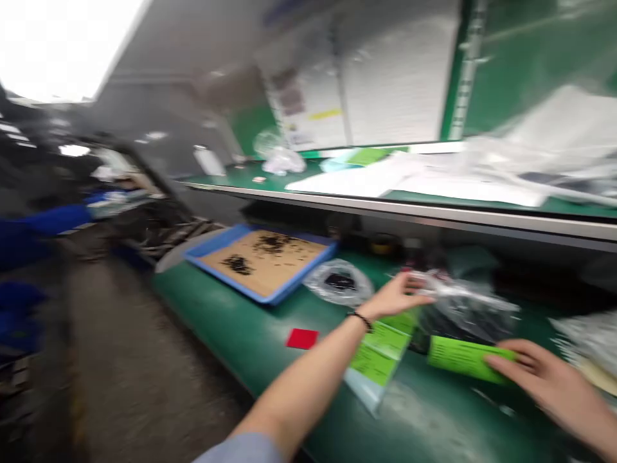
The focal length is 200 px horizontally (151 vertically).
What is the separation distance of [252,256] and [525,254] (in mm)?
908

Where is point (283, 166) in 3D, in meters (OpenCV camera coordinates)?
(-0.067, -0.236, 0.567)

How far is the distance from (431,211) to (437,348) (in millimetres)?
268

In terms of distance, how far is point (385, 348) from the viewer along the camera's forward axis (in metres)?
0.430

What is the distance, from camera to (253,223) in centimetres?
97.0

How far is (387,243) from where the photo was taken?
712mm

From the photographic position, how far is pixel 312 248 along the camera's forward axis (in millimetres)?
812

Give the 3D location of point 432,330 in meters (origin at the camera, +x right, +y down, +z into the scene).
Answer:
(0.264, 0.280, 0.416)

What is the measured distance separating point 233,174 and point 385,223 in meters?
0.670

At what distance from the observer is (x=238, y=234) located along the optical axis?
3.338 feet

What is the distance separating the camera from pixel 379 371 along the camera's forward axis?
1.266 feet

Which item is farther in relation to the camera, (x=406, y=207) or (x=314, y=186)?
(x=314, y=186)

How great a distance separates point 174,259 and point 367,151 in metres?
1.351

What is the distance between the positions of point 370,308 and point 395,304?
47 mm

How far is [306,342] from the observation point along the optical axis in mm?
487

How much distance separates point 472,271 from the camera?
50.5 cm

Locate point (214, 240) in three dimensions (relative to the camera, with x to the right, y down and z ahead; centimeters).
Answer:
(-42.9, 5.7, 97.2)

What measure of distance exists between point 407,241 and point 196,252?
85.1cm

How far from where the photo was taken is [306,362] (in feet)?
0.955
